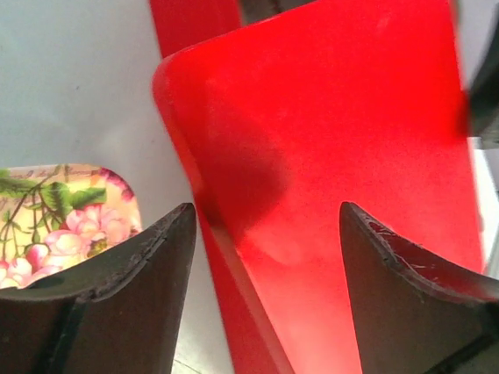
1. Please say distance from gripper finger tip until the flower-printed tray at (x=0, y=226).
approximately 10.4 cm
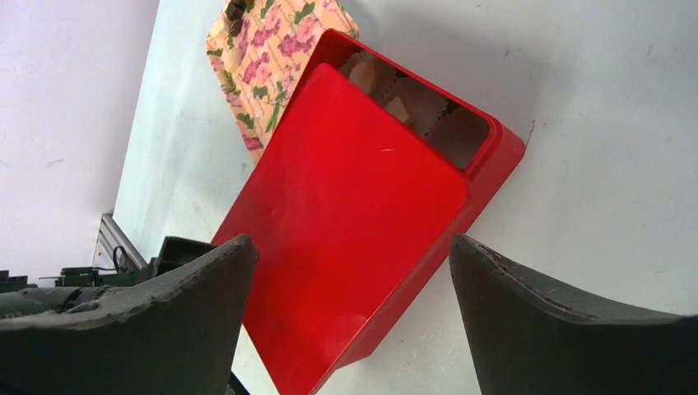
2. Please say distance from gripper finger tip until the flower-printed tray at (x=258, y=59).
approximately 43.2 cm
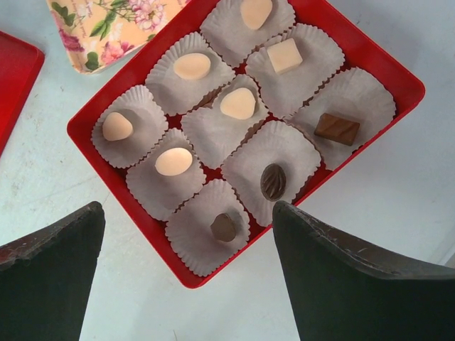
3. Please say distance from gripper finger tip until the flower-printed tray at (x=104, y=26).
approximately 30.5 cm
